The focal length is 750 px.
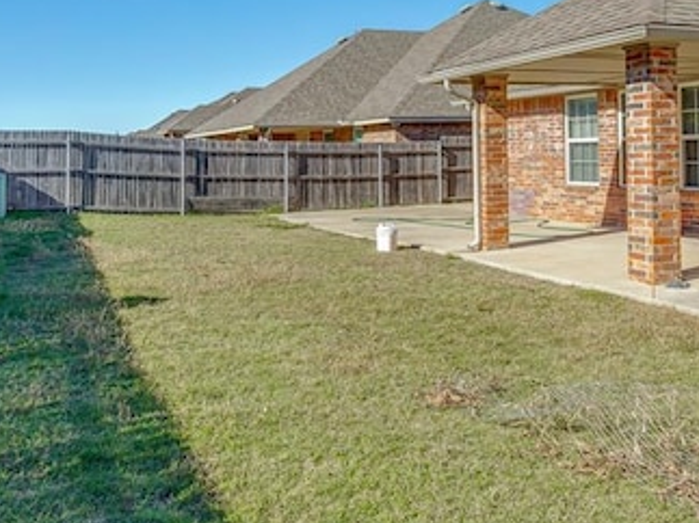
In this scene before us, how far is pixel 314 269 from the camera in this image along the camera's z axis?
980 cm

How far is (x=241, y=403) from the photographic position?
14.6 feet

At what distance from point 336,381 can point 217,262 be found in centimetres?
582

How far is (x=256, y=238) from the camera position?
535 inches

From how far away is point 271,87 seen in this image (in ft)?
102

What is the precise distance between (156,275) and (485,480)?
21.6 ft

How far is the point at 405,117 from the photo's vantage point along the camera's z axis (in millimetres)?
23037

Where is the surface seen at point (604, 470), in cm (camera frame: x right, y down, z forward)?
(119, 97, 351)

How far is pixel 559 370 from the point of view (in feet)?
16.8

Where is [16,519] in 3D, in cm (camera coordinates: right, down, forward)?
(-133, 103, 305)

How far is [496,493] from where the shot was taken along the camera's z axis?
327 centimetres

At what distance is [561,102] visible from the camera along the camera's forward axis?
14613 mm

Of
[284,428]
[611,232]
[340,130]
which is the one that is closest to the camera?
[284,428]

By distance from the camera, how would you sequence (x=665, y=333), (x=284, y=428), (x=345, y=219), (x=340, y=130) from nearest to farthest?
(x=284, y=428) → (x=665, y=333) → (x=345, y=219) → (x=340, y=130)

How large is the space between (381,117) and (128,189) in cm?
829

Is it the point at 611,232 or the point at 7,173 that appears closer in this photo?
the point at 611,232

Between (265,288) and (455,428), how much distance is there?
15.0 feet

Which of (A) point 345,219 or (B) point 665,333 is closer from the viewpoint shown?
(B) point 665,333

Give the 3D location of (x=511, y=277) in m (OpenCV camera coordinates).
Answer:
(1.97, 0.19, 9.05)

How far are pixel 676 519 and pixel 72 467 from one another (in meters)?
2.65

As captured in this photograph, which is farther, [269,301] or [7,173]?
[7,173]

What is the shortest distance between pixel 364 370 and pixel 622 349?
202cm

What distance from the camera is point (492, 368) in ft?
17.0
